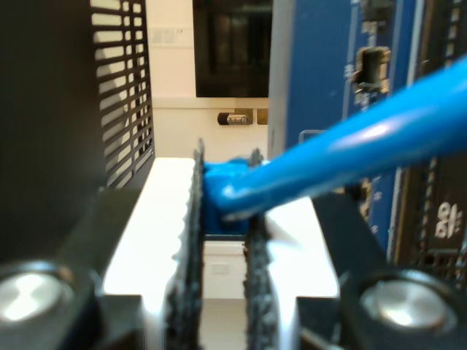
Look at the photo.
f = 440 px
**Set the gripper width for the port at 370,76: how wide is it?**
1 cm.

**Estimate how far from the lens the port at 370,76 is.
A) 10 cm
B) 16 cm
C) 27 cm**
B

